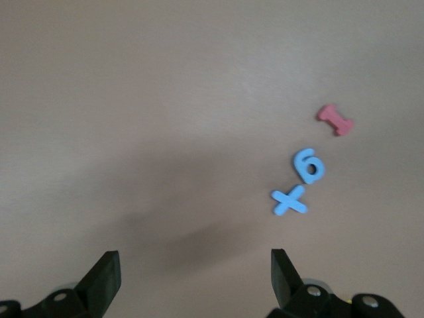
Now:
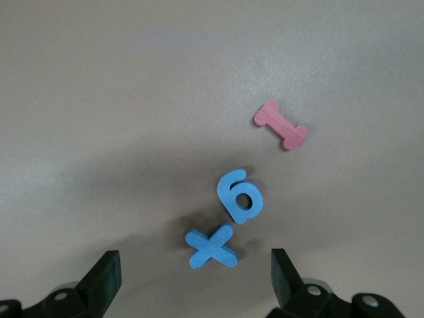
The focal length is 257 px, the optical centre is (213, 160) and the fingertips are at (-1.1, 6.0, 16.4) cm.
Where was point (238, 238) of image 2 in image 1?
[308, 193]
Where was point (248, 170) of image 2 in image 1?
[314, 149]
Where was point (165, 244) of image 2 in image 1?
[255, 199]
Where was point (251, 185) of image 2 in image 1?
[317, 158]
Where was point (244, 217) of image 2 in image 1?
[311, 179]
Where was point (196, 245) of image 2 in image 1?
[279, 199]
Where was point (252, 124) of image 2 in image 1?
[315, 119]
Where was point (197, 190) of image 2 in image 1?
[279, 162]
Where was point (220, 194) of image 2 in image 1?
[296, 164]
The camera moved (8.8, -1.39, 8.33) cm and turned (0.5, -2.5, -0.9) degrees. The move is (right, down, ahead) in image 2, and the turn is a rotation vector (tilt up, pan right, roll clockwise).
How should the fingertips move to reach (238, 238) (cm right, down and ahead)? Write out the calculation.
In image 1: (308, 193)
Lens distortion: small
Corrected for the turn = (308, 193) rotated by (-0.5, 2.5, 0.9) degrees = (321, 197)
Parallax in x = 321 - 238 = 83 px
Pixels from centre = 321 - 213 = 108 px
Depth = (focal length × move right - pixels from centre × move ahead) / parallax = (257 × 8.8 - 108 × 8.33) / 83 = (2261.6 - 899.64) / 83 = 1361.96 / 83 = 16.4 cm
Right of the camera = (x - centre x) × depth / focal length = (238 - 213) × 16.4 / 257 = 1.6 cm
Down from the camera = (y - centre y) × depth / focal length = (238 - 160) × 16.4 / 257 = 5.0 cm
Offset = (right, down, depth) - fingertips = (1.6, 5.0, 16.4) - (-1.1, 6.0, 16.4) = (2.7, -1.0, 0.0) cm
Between the fingers? maybe
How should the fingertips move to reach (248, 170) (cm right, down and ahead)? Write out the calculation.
In image 1: (314, 149)
Lens distortion: small
Corrected for the turn = (314, 149) rotated by (-0.5, 2.5, 0.9) degrees = (327, 153)
Parallax in x = 327 - 248 = 79 px
Pixels from centre = 327 - 213 = 114 px
Depth = (focal length × move right - pixels from centre × move ahead) / parallax = (257 × 8.8 - 114 × 8.33) / 79 = (2261.6 - 949.62) / 79 = 1311.98 / 79 = 16.6 cm
Right of the camera = (x - centre x) × depth / focal length = (248 - 213) × 16.6 / 257 = 2.3 cm
Down from the camera = (y - centre y) × depth / focal length = (170 - 160) × 16.6 / 257 = 0.6 cm
Offset = (right, down, depth) - fingertips = (2.3, 0.6, 16.6) - (-1.1, 6.0, 16.4) = (3.4, -5.4, 0.2) cm
Between the fingers? no
